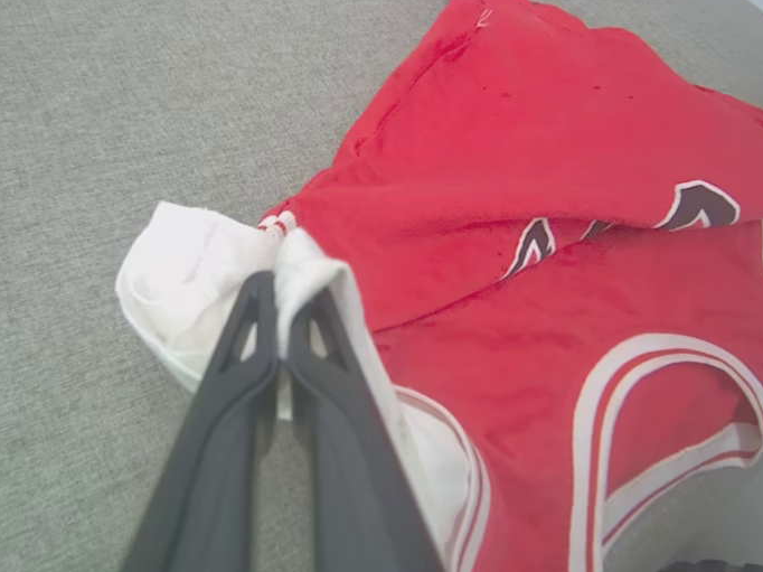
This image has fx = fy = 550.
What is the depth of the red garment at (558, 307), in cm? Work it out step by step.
Actual size ≈ 22.8 cm
Edges: (340, 148), (757, 453)
Size in the image = sqrt((757 - 340)^2 + (453 - 148)^2) = 517 px
Depth = focal length * actual size / size in the image = 550 * 22.8 / 517 = 24.3 cm
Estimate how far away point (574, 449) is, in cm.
20.1
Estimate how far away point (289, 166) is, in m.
0.243
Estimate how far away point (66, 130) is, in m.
0.227
